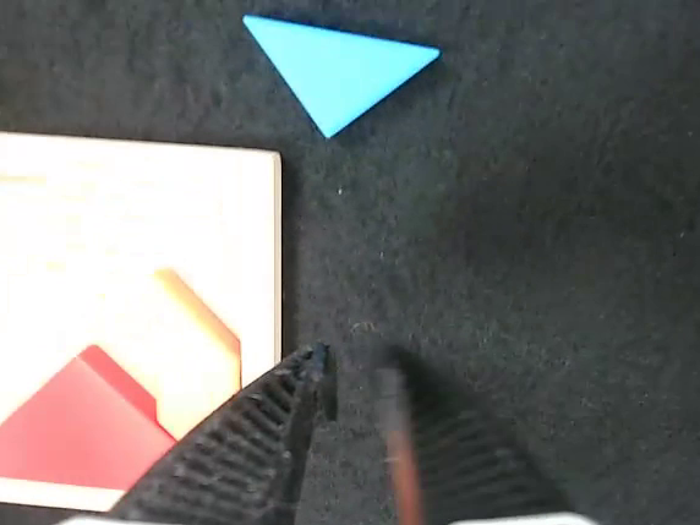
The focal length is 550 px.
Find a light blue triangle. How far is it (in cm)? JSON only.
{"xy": [343, 67], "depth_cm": 13.5}
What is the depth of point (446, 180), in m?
0.151
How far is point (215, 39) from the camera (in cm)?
14.3
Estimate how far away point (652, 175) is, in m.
0.148
